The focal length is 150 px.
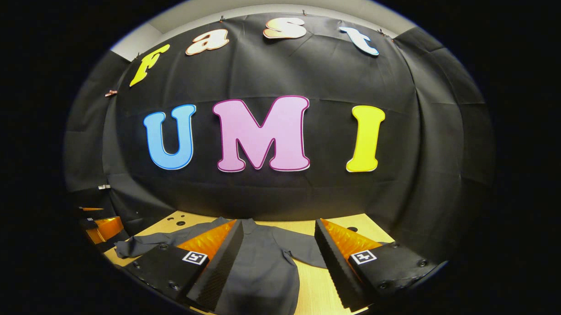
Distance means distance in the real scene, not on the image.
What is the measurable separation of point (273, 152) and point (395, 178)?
601 millimetres

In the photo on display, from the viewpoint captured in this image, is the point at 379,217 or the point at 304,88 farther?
the point at 379,217

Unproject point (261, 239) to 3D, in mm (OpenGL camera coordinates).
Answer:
(-69, -341, -456)

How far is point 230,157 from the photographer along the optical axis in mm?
513

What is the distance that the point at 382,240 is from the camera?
353 millimetres

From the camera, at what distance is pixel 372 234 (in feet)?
1.348

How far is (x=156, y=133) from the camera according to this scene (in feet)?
1.497

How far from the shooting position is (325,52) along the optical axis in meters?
0.454

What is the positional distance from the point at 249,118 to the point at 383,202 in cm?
77.1

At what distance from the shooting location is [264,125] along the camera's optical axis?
47.8 centimetres

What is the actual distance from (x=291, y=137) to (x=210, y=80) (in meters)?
0.407

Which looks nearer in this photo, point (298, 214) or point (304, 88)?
point (304, 88)

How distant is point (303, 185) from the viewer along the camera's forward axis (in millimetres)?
559

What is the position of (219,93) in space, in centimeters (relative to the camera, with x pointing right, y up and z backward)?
(-22.4, 26.9, -46.3)

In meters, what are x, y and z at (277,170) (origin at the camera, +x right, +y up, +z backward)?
(-0.012, -0.053, -0.533)

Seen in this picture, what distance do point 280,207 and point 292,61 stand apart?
69.1cm

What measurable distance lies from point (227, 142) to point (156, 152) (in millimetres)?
362

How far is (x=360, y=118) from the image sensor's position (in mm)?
486

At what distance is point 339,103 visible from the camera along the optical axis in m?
0.481

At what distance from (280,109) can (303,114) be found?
0.272 feet
